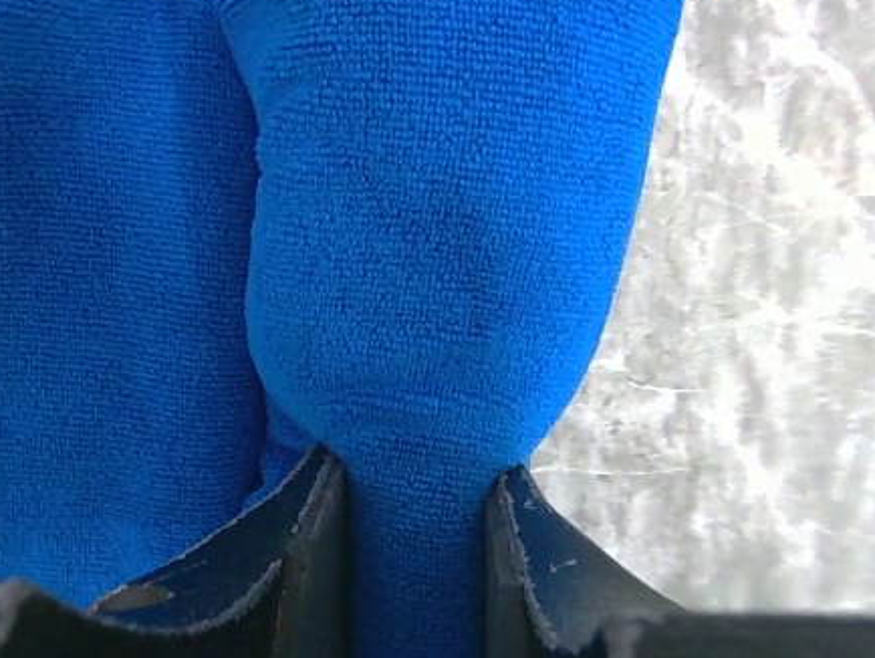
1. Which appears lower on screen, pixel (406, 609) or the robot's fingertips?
Pixel (406, 609).
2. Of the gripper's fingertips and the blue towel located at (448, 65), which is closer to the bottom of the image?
The gripper's fingertips.
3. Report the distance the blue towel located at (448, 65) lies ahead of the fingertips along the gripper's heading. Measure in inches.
0.6 inches.
